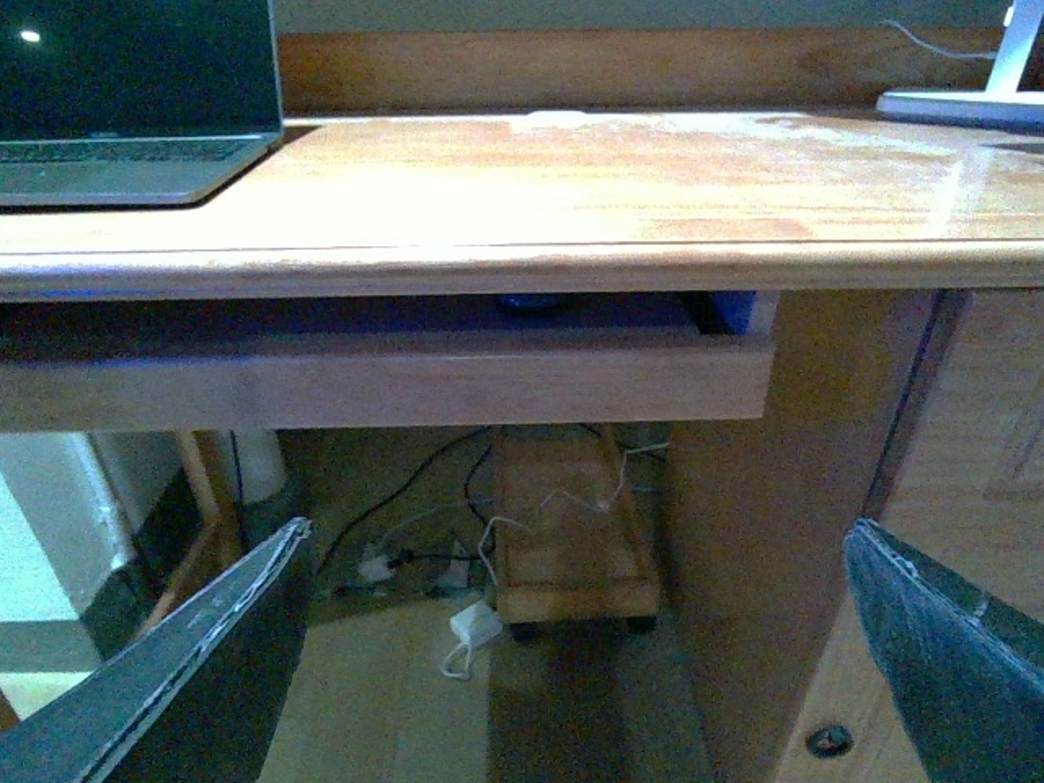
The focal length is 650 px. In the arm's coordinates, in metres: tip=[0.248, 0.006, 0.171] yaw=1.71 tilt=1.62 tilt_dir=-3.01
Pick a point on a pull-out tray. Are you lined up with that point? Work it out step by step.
Pull-out tray: pixel (393, 379)
Where the gripper would land if it went straight down: (571, 722)
Offset right in the picture ≈ -0.082 m
Offset up in the picture ≈ 0.249 m
Picture right, in the arm's axes = (cos(yaw), sin(yaw)) = (cos(1.71), sin(1.71)) = (-0.139, 0.990)
Picture up, in the arm's axes = (-sin(yaw), cos(yaw)) = (-0.990, -0.139)
Move = offset right × picture right + offset up × picture up = -0.082 × (-0.139, 0.990) + 0.249 × (-0.990, -0.139) = (-0.235, -0.116) m
New position = tip + move = (0.248, 0.006) + (-0.235, -0.116) = (0.013, -0.110) m
Length of the move = √((-0.235)² + (-0.116)²) = 0.262 m
Lined up (within 0.02 m)? 0.262 ≥ 0.02, so no
